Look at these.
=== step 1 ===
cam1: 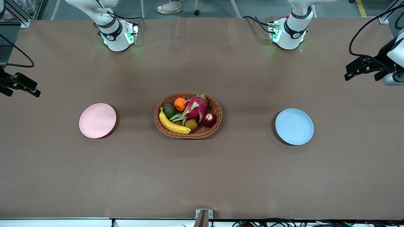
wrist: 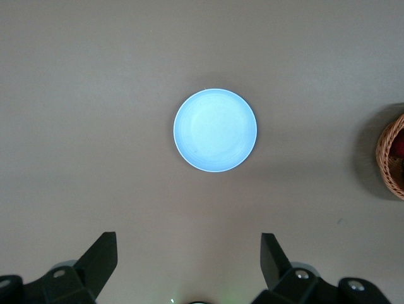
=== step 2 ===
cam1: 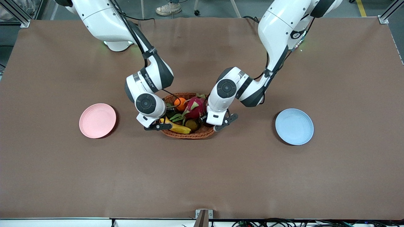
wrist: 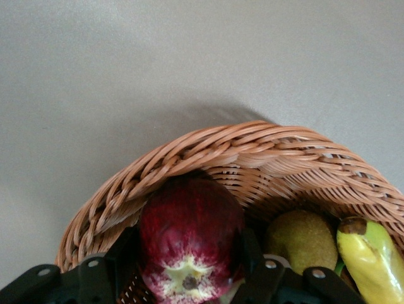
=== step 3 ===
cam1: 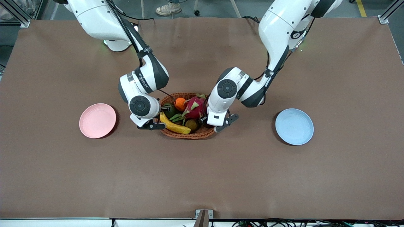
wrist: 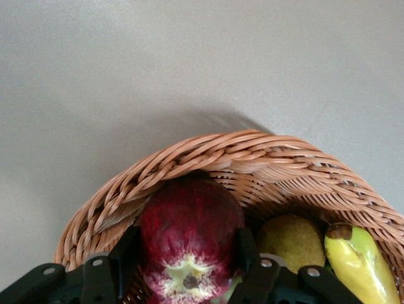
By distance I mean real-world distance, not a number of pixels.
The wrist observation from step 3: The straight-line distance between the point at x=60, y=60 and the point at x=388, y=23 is 25.7cm.
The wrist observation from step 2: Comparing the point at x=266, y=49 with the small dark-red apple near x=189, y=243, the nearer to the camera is the small dark-red apple near x=189, y=243.
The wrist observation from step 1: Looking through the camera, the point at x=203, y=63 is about 57.9cm away.
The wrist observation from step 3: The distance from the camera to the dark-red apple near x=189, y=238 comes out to 12.3cm.
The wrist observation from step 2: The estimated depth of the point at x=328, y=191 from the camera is 17.8cm.
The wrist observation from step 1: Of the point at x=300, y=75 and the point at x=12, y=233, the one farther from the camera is the point at x=12, y=233.
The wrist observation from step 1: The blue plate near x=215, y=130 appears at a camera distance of 60.5cm.
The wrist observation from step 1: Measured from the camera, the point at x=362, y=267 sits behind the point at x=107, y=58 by 9.6cm.
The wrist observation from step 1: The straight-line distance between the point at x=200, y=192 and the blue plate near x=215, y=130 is 16.7cm.
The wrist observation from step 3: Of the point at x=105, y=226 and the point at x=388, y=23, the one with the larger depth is the point at x=388, y=23.
